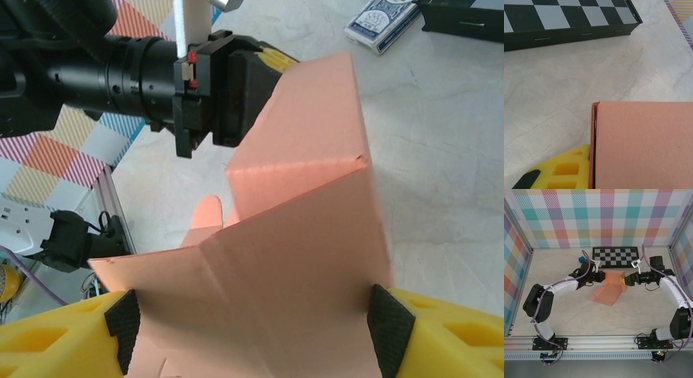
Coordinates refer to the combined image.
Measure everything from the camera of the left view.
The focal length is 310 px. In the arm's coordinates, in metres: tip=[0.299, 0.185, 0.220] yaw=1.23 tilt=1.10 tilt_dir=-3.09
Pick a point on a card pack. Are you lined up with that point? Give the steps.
Card pack: pixel (382, 22)
Spot straight below the gripper: (252, 306)
Offset right in the image ≈ 0.052 m
Offset up in the image ≈ 0.326 m
Image right, in the arm's axes = (cos(yaw), sin(yaw)) = (cos(1.23), sin(1.23)) = (0.334, 0.942)
Image up, in the arm's axes = (-sin(yaw), cos(yaw)) = (-0.942, 0.334)
Move = offset right · image right + offset up · image up = 0.052 · (0.334, 0.942) + 0.326 · (-0.942, 0.334) = (-0.290, 0.158) m
Target = tip + move = (0.299, 0.185) + (-0.290, 0.158) = (0.009, 0.343) m
Length of the move = √((-0.290)² + 0.158²) = 0.330 m
Lined up (within 0.02 m)? 0.330 ≥ 0.02, so no
